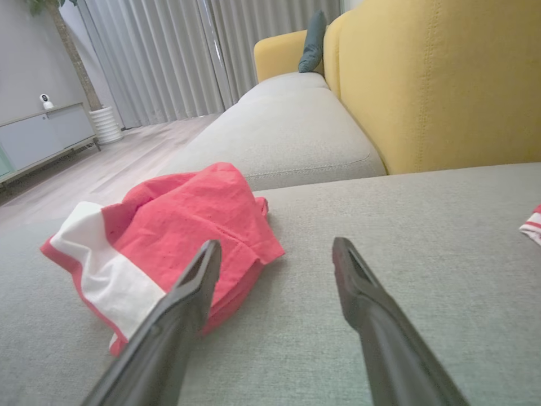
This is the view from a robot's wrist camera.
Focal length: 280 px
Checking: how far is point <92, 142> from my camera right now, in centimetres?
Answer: 317.7 cm
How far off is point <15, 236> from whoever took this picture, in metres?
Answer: 0.451 m
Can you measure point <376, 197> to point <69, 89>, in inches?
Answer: 146.5 in
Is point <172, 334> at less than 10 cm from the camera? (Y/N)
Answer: Y
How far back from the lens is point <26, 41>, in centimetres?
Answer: 258.8 cm
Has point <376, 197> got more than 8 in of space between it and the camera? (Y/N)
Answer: Y
